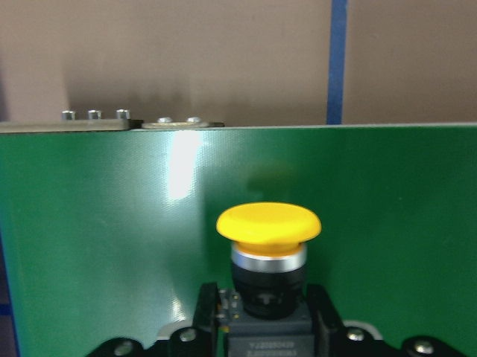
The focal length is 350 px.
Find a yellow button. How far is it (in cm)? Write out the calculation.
Position in the image: (265, 228)
Edges: (217, 229), (320, 229)
Size in pixels = 320 - 217 = 103 px
Real size ≈ 4.2 cm
Depth = focal length * real size / size in pixels = 350 * 4.2 / 103 = 14.3 cm
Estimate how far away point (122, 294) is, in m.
0.187
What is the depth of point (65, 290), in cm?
18.9
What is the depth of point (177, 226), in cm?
17.9
